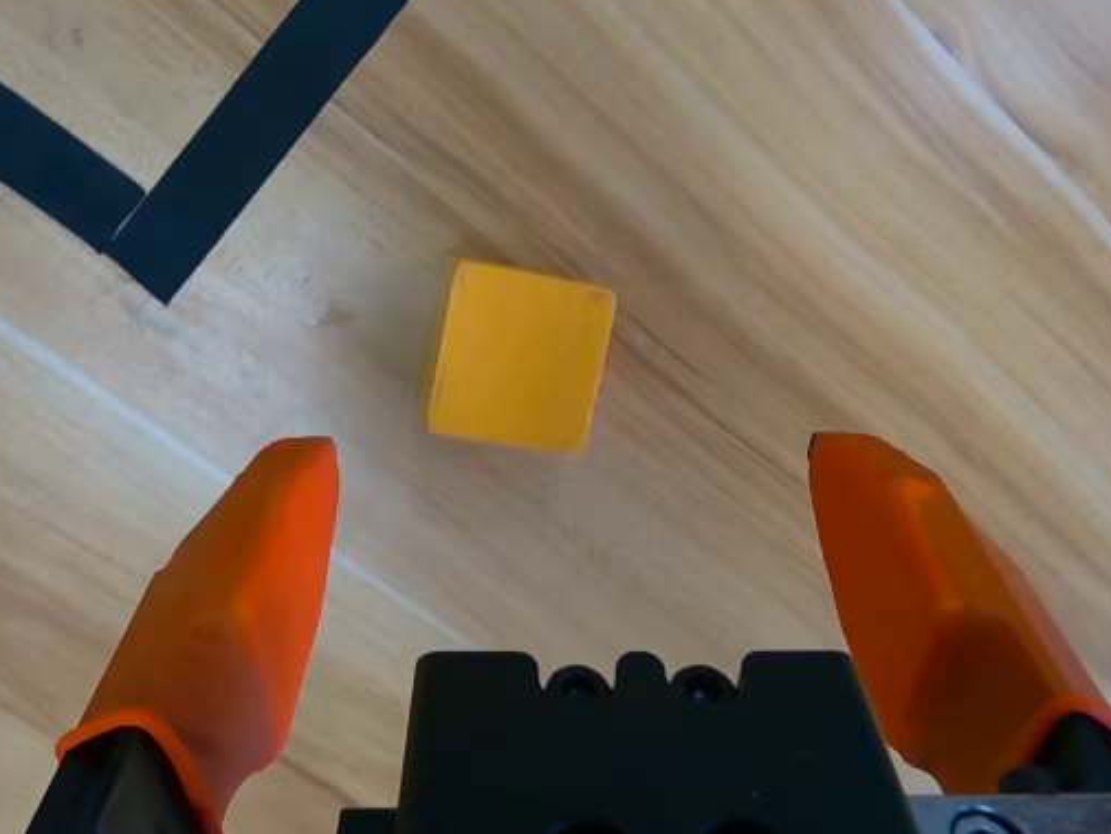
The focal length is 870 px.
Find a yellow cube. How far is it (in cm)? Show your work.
Location: (520, 355)
Endpoints: (499, 443), (536, 271)
Span in pixels = sqrt((536 - 499)^2 + (443 - 271)^2) = 176 px
Physical span ≈ 4.1 cm
Distance = focal length * physical span / span in pixels = 870 * 4.1 / 176 = 20.3 cm
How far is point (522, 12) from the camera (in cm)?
22.1
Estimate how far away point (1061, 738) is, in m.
0.09
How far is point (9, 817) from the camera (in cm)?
24.3
